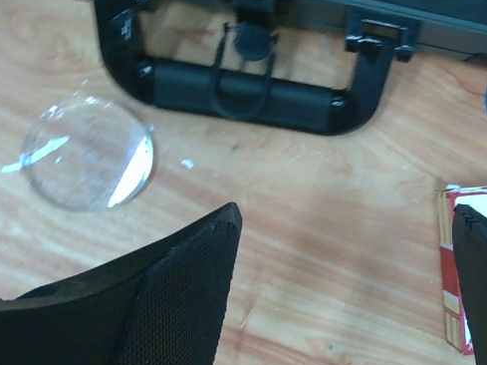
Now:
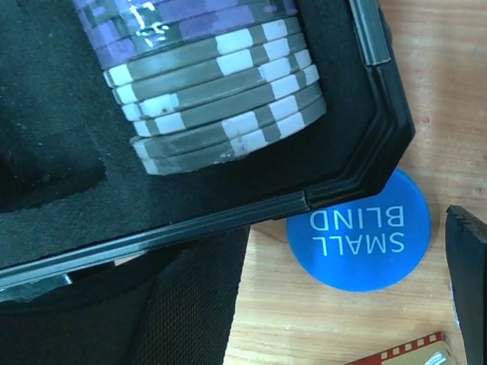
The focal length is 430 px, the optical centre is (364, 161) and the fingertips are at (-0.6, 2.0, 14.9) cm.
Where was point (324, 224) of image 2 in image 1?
out of view
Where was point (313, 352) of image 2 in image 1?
[453, 171]
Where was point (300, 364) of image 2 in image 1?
[442, 177]
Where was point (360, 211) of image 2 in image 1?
out of view
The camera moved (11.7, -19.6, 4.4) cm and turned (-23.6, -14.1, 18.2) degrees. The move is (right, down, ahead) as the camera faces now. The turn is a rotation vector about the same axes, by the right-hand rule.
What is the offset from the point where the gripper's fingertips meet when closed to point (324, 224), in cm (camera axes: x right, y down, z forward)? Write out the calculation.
Match in image 1: out of view, so can't triangulate
Depth ≈ 14.9 cm
Right of the camera = (x - centre x) × depth / focal length = (324 - 364) × 14.9 / 430 = -1.4 cm
Down from the camera = (y - centre y) × depth / focal length = (224 - 161) × 14.9 / 430 = 2.2 cm
Offset = (right, down, depth) - fingertips = (-1.4, 2.2, 14.9) - (-0.6, 2.0, 14.9) = (-0.8, 0.2, 0.0) cm
Between the fingers? yes
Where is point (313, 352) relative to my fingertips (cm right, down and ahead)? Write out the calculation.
Match in image 1: (453, 171)
Lens distortion: small
Corrected for the turn = (453, 171) rotated by (23.6, 14.1, -18.2) degrees = (554, -76)
Disparity in y = -76 - 352 = -428 px
Pixels from centre = -76 - 161 = -237 px
Depth = (focal length × move down - pixels from centre × move ahead) / disparity = (430 × (-19.6) - (-237) × 4.4) / (-428) = (-8428 - (-1042.8)) / (-428) = -7385.2 / (-428) = 17.3 cm
Right of the camera = (x - centre x) × depth / focal length = (313 - 364) × 17.3 / 430 = -2.1 cm
Down from the camera = (y - centre y) × depth / focal length = (352 - 161) × 17.3 / 430 = 7.7 cm
Offset = (right, down, depth) - fingertips = (-2.1, 7.7, 17.3) - (-0.6, 2.0, 14.9) = (-1.5, 5.7, 2.4) cm
Between the fingers? no
